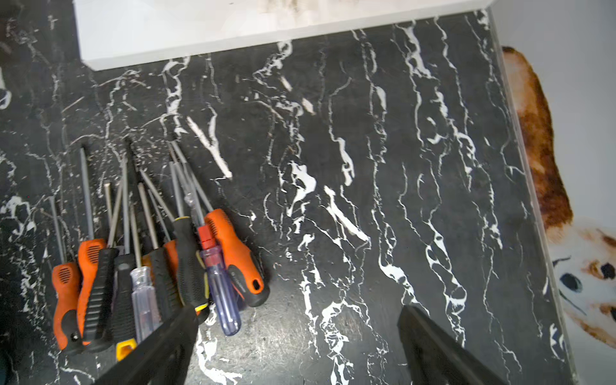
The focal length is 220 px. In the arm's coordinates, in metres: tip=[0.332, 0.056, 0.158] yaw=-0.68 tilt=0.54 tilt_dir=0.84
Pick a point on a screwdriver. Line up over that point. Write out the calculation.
Screwdriver: pixel (90, 246)
Going straight down, the gripper lands at: (296, 255)
Gap right in the picture: about -0.210 m
Gap up in the picture: about 0.009 m
Picture right, in the arm's axes = (cos(yaw), sin(yaw)) = (cos(-0.68), sin(-0.68)) = (0.778, -0.629)
Picture up, in the arm's axes = (-sin(yaw), cos(yaw)) = (0.629, 0.778)
Move = gap right * picture right + gap up * picture up = -0.210 * (0.778, -0.629) + 0.009 * (0.629, 0.778) = (-0.158, 0.139) m
Target = tip + move = (0.332, 0.056) + (-0.158, 0.139) = (0.174, 0.195) m
Length of the move = sqrt((-0.158)^2 + 0.139^2) = 0.210 m
Lined up already (within 0.02 m)? 0.210 >= 0.02, so no
